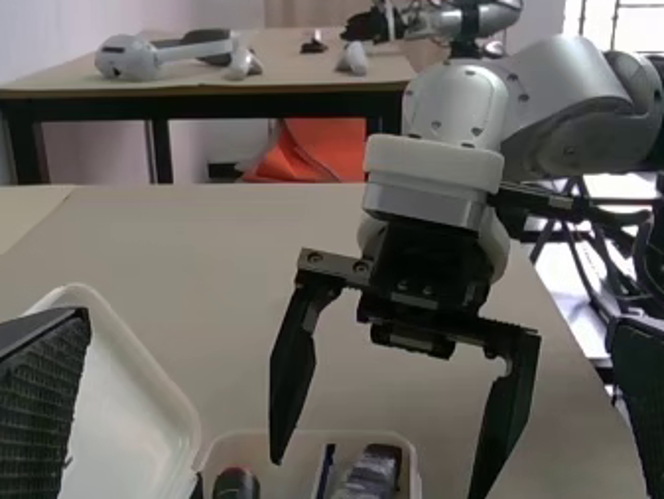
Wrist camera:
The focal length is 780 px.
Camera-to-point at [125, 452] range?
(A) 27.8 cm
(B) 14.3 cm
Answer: (A) 27.8 cm
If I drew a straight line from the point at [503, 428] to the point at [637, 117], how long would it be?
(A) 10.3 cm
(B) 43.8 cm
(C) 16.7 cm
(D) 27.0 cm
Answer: (C) 16.7 cm
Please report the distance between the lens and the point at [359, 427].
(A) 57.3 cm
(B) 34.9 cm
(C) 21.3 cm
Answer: (B) 34.9 cm
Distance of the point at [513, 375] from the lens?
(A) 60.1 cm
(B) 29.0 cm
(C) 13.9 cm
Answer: (B) 29.0 cm
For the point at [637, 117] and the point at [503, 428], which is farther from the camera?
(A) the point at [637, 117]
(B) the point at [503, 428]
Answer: (A) the point at [637, 117]
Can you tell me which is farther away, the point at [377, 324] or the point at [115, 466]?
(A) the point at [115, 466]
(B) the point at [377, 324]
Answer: (B) the point at [377, 324]
